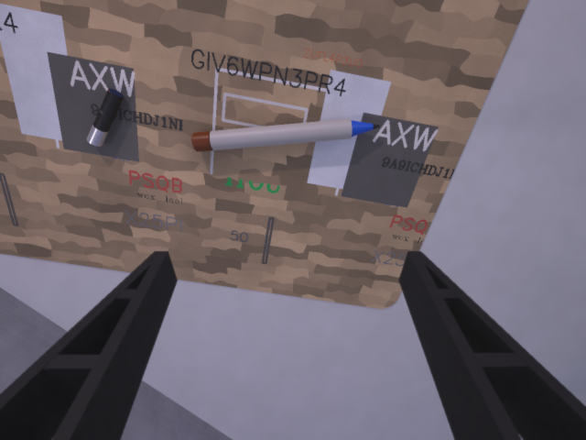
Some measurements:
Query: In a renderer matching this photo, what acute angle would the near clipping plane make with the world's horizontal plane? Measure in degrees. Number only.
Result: 27
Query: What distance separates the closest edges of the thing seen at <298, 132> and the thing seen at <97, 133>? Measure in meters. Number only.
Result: 0.053
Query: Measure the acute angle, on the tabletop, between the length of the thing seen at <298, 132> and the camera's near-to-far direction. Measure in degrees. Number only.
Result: 84
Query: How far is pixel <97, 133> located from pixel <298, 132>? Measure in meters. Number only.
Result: 0.148
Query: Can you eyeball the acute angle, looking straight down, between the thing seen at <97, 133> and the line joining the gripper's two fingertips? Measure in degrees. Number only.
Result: 53
